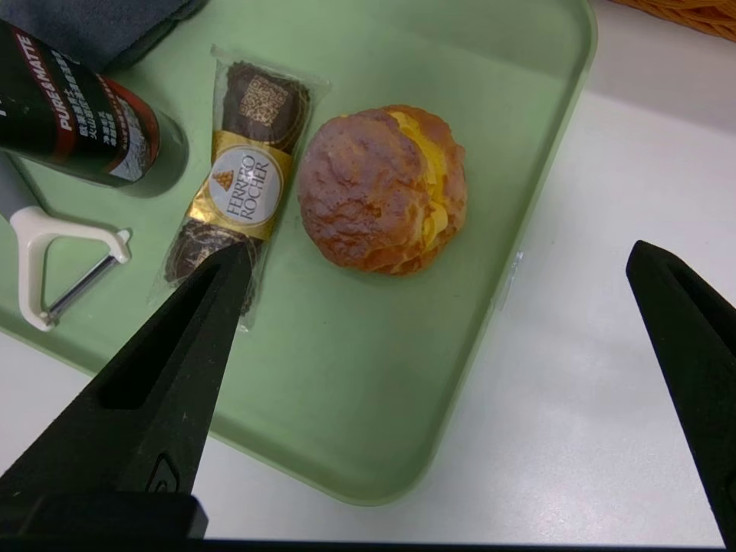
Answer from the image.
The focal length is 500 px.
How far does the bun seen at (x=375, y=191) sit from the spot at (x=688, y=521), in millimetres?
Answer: 201 mm or so.
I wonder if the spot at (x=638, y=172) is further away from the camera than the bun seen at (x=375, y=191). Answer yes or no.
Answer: yes
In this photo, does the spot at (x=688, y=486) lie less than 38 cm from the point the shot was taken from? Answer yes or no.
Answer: yes
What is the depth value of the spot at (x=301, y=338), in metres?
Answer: I'd estimate 0.254 m.
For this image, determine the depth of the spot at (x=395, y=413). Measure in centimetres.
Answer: Close to 24.2 cm.
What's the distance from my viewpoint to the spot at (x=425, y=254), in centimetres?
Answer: Approximately 21.9 cm.
